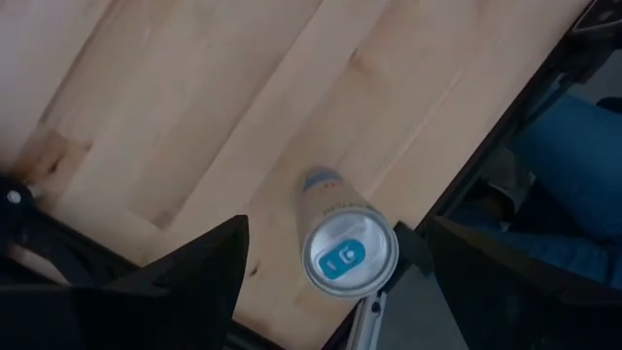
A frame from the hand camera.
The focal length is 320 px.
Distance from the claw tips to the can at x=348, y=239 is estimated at 2.4 inches.
